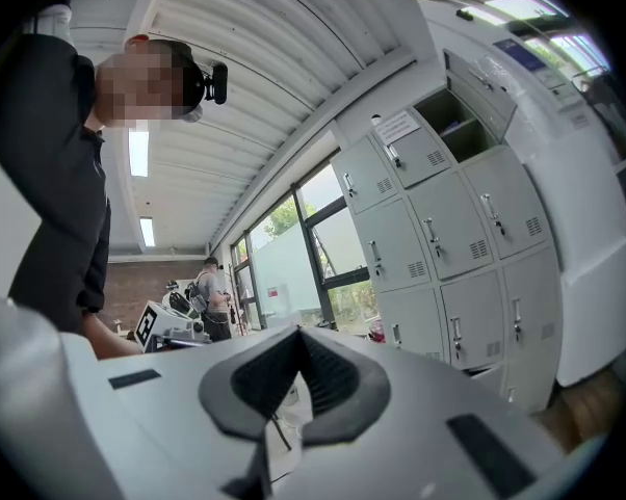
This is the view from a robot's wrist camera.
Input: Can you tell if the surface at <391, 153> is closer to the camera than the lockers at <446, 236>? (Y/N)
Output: N
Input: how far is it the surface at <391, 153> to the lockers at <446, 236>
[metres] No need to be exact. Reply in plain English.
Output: Best guess: 0.5 m.
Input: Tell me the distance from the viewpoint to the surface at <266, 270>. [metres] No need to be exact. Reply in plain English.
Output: I'd estimate 2.8 m.
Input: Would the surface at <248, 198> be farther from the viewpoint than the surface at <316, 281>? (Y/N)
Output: Y
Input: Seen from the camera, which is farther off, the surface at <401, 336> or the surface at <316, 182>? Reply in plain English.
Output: The more distant is the surface at <316, 182>.
